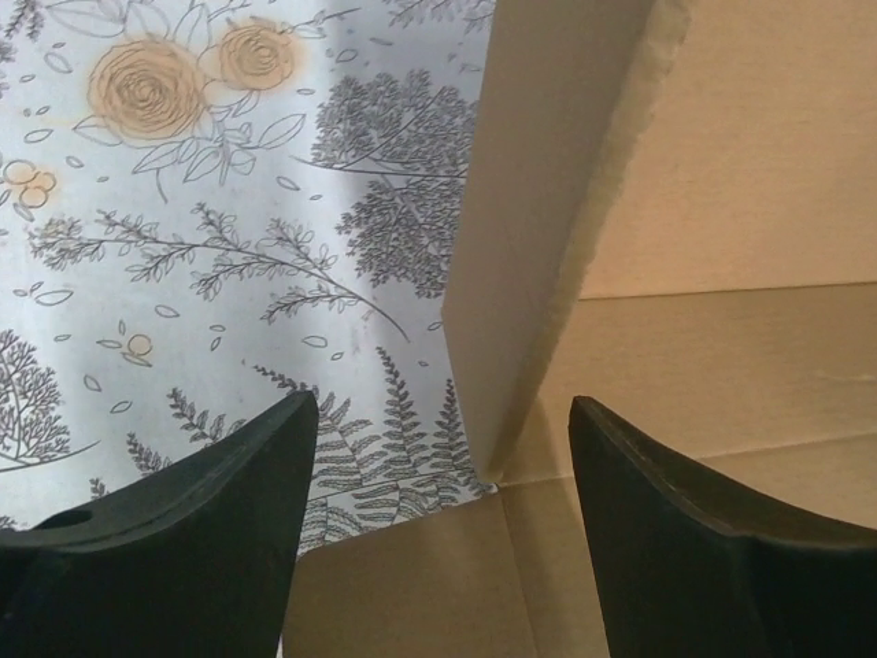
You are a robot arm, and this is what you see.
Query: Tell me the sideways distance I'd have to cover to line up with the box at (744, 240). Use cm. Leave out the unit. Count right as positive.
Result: +9.8
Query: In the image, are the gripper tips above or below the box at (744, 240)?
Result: below
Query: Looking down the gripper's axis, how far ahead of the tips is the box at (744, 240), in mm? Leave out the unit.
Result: 68
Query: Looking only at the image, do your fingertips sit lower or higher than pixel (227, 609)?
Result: higher
